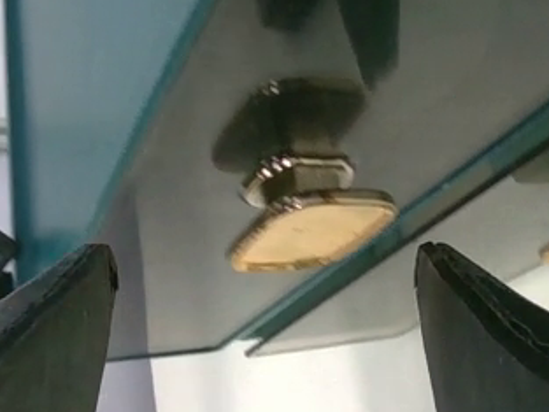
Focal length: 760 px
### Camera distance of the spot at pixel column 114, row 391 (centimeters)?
73.2 cm or so.

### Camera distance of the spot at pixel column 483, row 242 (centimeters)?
20.3 cm or so.

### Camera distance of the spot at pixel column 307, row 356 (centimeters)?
43.4 cm or so.

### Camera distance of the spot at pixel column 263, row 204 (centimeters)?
14.6 cm or so.

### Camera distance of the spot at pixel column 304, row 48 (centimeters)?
11.0 cm or so.

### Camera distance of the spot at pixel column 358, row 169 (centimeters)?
14.8 cm or so.

